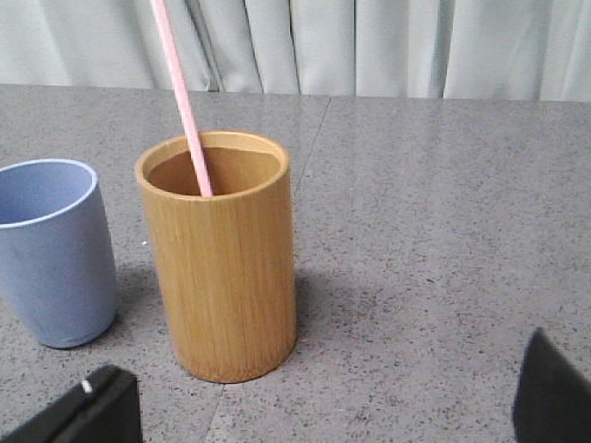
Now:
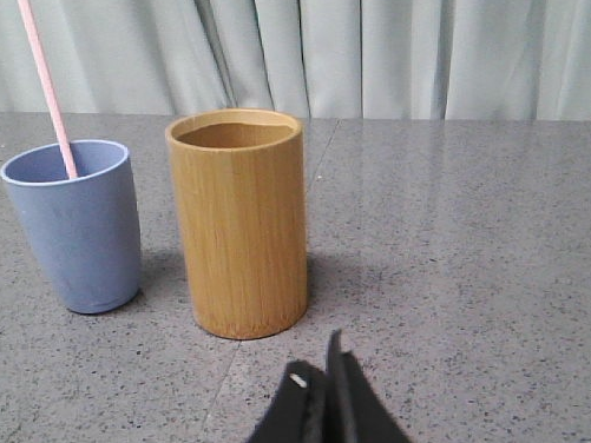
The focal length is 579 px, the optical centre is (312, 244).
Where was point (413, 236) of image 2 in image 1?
[409, 249]
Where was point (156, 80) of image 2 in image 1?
[133, 52]
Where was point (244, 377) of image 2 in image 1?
[228, 432]
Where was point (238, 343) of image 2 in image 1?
[222, 387]
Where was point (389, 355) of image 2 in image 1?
[384, 403]
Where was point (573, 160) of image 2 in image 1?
[579, 153]
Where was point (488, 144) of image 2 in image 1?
[489, 130]
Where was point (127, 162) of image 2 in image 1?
[96, 190]
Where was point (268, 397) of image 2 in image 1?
out of view
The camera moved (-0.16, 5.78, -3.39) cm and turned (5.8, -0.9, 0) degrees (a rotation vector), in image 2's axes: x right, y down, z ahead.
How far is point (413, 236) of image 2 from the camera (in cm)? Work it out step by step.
Same point in image 1: (409, 249)
Lens distortion: small
Corrected for the turn = (409, 249) rotated by (-5.8, 0.9, 0) degrees = (419, 308)
Disparity in y = 308 - 236 = 72 px
Pixels from centre = 308 - 244 = 64 px
Depth = (focal length * move down - pixels from centre * move ahead) / disparity = (579 * 5.78 - 64 * (-3.39)) / 72 = (3346.62 - (-216.96)) / 72 = 3563.58 / 72 = 49.5 cm
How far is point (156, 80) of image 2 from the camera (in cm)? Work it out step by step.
Same point in image 1: (133, 52)
Lens distortion: small
Corrected for the turn = (133, 52) rotated by (-5.8, 0.9, 0) degrees = (148, 116)
Disparity in y = 116 - 80 = 36 px
Pixels from centre = 116 - 244 = -128 px
Depth = (focal length * move down - pixels from centre * move ahead) / disparity = (579 * 5.78 - (-128) * (-3.39)) / 36 = (3346.62 - 433.92) / 36 = 2912.7 / 36 = 80.9 cm
